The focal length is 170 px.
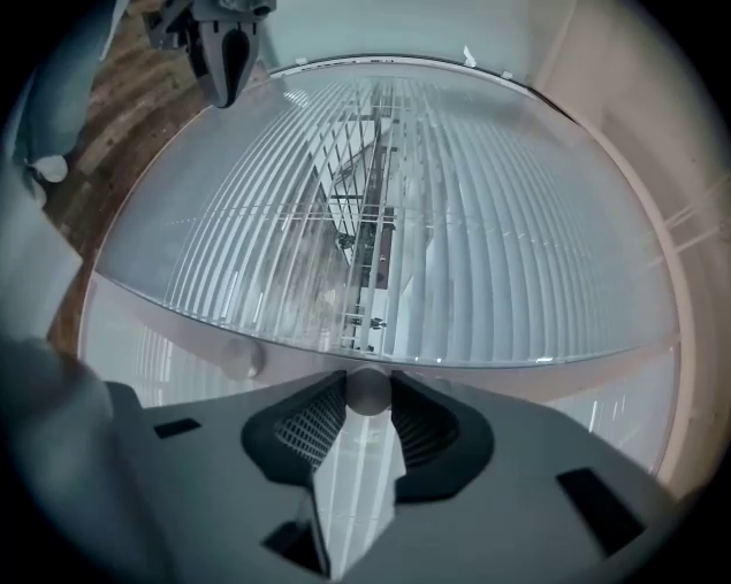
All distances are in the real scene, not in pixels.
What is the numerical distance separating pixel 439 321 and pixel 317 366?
112 mm

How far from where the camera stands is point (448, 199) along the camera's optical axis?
0.632ft

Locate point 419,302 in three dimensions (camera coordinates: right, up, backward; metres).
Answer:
(0.051, -0.010, -0.160)

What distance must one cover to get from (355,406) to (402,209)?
0.203m

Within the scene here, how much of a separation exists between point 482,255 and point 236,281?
0.280 m

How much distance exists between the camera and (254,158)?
0.247 metres

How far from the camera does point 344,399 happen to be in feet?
0.353

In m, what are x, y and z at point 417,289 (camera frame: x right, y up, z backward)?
(0.050, 0.003, -0.163)

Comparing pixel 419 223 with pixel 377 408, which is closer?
pixel 377 408

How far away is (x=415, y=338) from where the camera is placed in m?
0.150

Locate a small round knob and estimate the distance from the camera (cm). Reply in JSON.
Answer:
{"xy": [367, 391], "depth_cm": 11.0}

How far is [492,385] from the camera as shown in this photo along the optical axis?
0.374 ft

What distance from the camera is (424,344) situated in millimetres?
147

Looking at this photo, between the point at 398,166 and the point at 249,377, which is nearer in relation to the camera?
the point at 249,377

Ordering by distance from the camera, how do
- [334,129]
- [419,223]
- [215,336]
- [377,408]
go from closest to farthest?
1. [377,408]
2. [215,336]
3. [419,223]
4. [334,129]

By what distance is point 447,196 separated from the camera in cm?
19.5

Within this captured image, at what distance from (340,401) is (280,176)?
0.305 m

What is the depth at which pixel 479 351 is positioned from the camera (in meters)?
0.139
